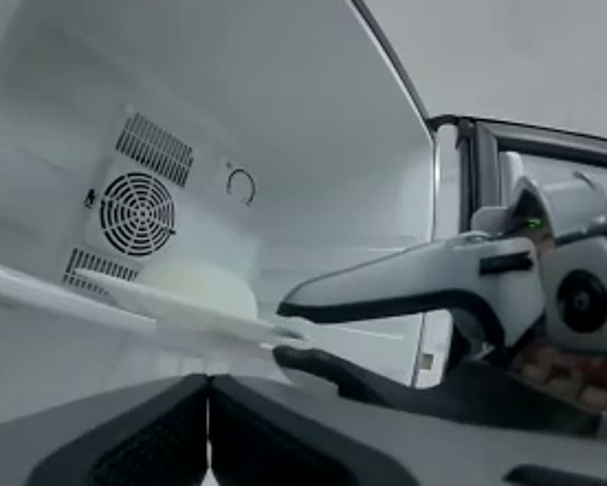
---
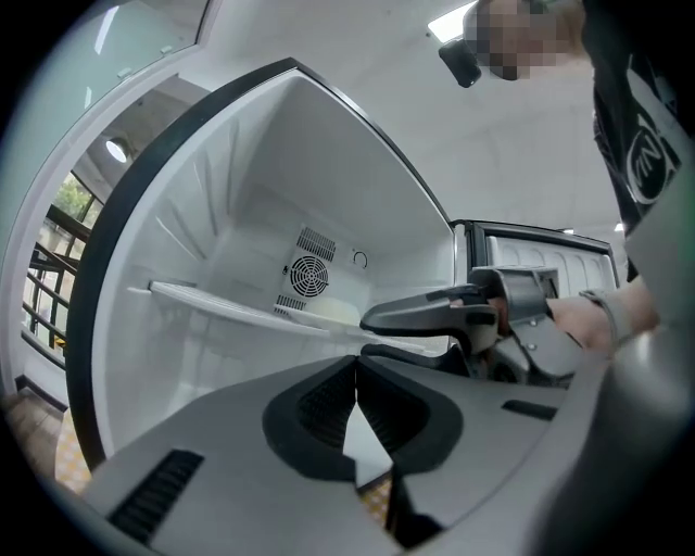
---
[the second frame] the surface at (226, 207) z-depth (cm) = 18
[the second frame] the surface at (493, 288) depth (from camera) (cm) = 10
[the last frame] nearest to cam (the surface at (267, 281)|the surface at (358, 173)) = surface at (358, 173)
